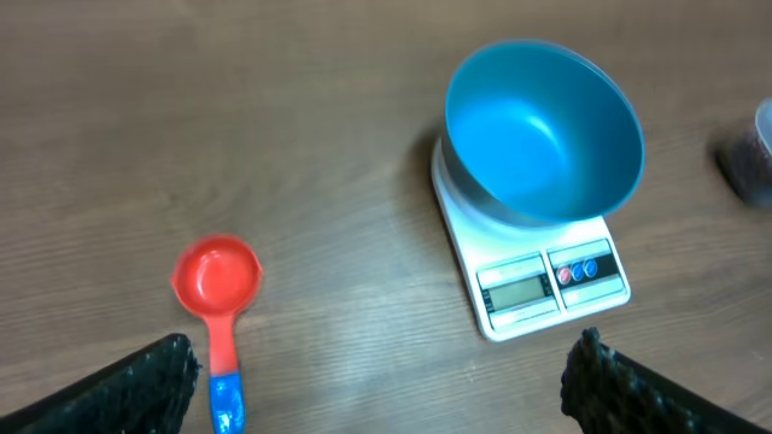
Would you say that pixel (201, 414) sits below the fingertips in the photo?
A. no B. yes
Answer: B
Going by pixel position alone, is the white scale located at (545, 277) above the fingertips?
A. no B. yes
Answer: B
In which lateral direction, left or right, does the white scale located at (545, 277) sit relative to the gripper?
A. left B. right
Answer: B
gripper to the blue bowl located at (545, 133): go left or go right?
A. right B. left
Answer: A
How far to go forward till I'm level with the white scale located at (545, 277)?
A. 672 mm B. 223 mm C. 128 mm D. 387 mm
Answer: B
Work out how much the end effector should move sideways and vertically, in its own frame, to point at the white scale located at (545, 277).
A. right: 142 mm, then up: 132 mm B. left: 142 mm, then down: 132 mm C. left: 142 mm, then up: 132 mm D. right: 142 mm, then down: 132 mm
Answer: D
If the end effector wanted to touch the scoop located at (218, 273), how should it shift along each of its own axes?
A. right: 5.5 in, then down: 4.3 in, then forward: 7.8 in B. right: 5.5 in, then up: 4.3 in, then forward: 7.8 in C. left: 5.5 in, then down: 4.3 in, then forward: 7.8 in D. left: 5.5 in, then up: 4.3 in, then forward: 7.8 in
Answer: C
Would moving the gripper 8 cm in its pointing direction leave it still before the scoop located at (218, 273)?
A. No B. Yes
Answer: B
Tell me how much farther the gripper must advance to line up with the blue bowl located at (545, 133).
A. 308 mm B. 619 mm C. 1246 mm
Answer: A
